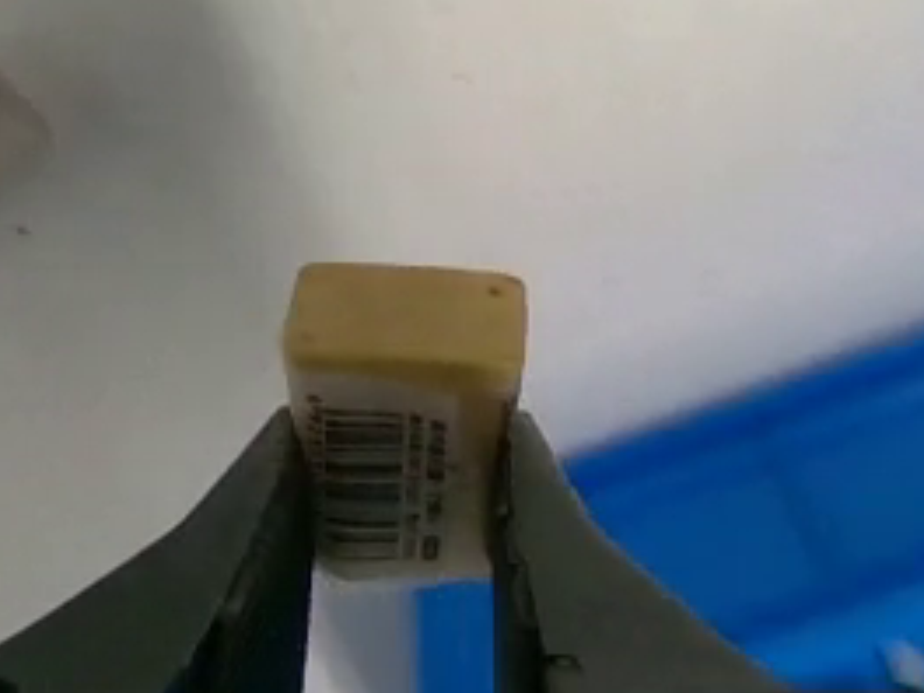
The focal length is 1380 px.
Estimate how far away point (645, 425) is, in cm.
30.4
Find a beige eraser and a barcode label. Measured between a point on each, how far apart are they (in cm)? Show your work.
Beige eraser: at (407, 358), depth: about 12.7 cm
Barcode label: at (376, 439), depth: about 13.4 cm
Offset in the image plane: about 0.9 cm
Depth offset = 13.4 - 12.7 = 0.7 cm
Straight-line distance = sqrt(offset in the image plane^2 + depth offset^2) = sqrt(0.9^2 + 0.7^2) = 1.1 cm
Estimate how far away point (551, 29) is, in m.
0.263
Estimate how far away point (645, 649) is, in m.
0.080
